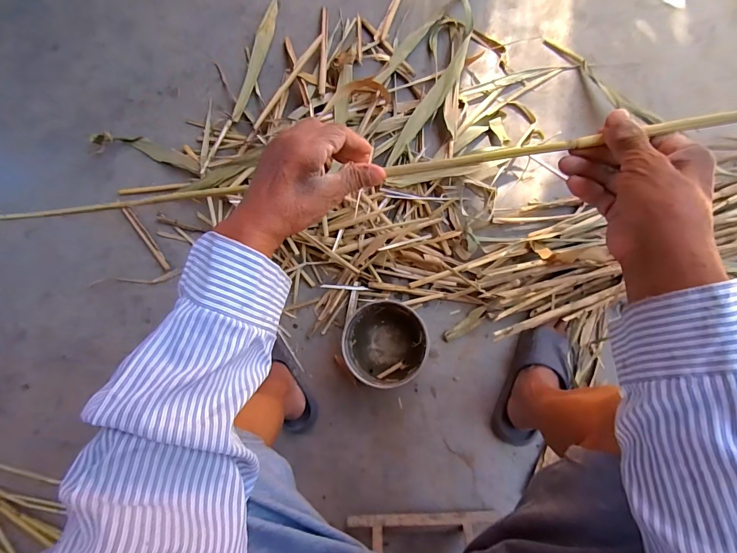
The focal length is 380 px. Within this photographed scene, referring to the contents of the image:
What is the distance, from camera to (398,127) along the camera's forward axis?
82.1 cm

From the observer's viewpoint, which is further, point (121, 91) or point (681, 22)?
point (121, 91)

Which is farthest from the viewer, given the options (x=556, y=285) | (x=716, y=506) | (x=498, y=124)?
(x=498, y=124)

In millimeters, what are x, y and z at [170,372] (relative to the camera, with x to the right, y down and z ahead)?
(-143, 69, 277)

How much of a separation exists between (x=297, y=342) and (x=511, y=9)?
2.916 ft

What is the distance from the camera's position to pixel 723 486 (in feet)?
0.76

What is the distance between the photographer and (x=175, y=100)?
0.93 metres

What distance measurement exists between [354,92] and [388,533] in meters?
0.92

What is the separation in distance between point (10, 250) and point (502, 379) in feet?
3.97

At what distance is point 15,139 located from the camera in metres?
1.00

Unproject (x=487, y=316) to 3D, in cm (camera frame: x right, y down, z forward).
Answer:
(24.1, 8.0, 77.2)

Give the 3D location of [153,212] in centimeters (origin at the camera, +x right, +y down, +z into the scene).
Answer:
(-50.1, -15.0, 89.1)

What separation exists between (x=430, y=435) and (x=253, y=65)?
905 mm

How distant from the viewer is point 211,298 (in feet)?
0.97

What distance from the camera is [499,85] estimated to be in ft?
2.75

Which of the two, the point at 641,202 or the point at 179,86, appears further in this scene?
the point at 179,86

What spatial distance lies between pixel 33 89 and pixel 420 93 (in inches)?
40.07

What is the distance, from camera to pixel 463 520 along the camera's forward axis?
2.303 ft

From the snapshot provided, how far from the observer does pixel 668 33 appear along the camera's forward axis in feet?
2.81

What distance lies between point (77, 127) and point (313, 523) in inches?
43.30

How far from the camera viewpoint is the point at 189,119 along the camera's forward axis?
91.3 cm

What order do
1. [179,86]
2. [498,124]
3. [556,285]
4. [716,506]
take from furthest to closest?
1. [179,86]
2. [498,124]
3. [556,285]
4. [716,506]

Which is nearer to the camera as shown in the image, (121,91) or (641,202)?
(641,202)
